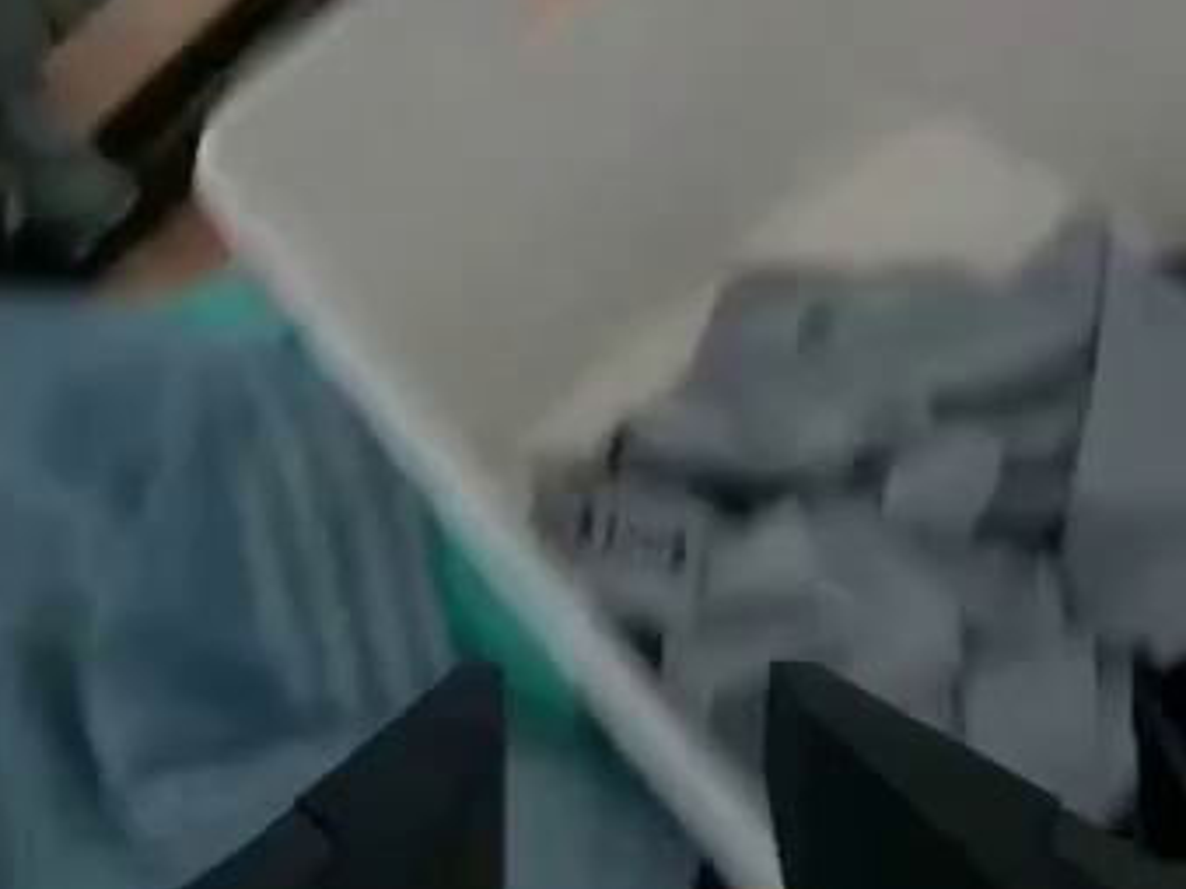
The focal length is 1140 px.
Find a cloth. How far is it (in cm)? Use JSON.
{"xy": [956, 488], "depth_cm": 34.5}
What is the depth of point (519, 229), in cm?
41.1
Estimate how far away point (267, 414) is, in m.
0.355
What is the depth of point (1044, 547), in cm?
34.9
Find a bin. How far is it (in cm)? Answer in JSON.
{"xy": [886, 64], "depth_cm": 46.8}
